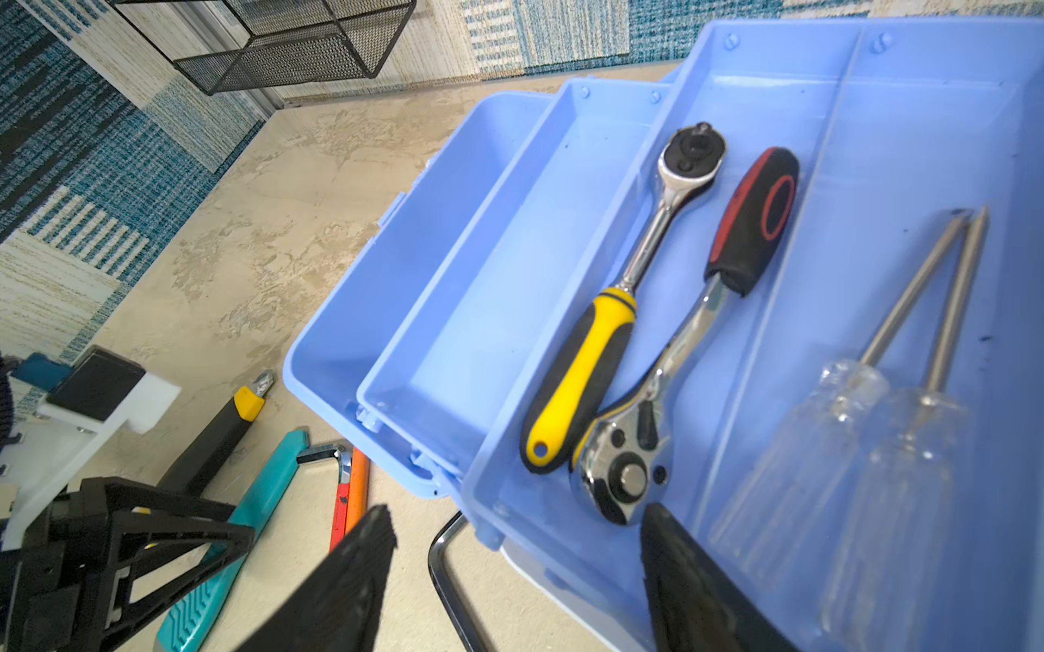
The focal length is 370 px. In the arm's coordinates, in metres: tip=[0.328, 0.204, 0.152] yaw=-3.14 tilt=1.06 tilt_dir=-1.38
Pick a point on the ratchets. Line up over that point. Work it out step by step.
Ratchets: pixel (588, 367)
Where the gripper would land: (522, 534)
Offset right in the picture ≈ 0.022 m
Offset up in the picture ≈ 0.046 m
Picture right, in the arm's axes = (cos(yaw), sin(yaw)) = (cos(-3.14), sin(-3.14)) = (-1.000, -0.002)
Picture up, in the arm's axes = (-sin(yaw), cos(yaw)) = (0.002, -1.000)
Move = offset right × picture right + offset up × picture up = 0.022 × (-1.000, -0.002) + 0.046 × (0.002, -1.000) = (-0.022, -0.046) m
Target = tip + move = (0.328, 0.204) + (-0.022, -0.046) = (0.306, 0.158) m
Distance to move = √((-0.022)² + (-0.046)²) = 0.051 m
Already lined up (within 0.02 m)? 0.051 ≥ 0.02, so no
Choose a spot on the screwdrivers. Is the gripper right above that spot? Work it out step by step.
Screwdrivers: pixel (847, 451)
Where the gripper would land: (522, 534)
Offset right in the picture ≈ 0.088 m
Offset up in the picture ≈ 0.017 m
Picture right, in the arm's axes = (cos(yaw), sin(yaw)) = (cos(-3.14), sin(-3.14)) = (-1.000, -0.002)
Picture up, in the arm's axes = (-sin(yaw), cos(yaw)) = (0.002, -1.000)
Move = offset right × picture right + offset up × picture up = 0.088 × (-1.000, -0.002) + 0.017 × (0.002, -1.000) = (-0.088, -0.017) m
Target = tip + move = (0.328, 0.204) + (-0.088, -0.017) = (0.240, 0.187) m
Distance to move = √((-0.088)² + (-0.017)²) = 0.090 m
Lined up (within 0.02 m)? 0.090 ≥ 0.02, so no
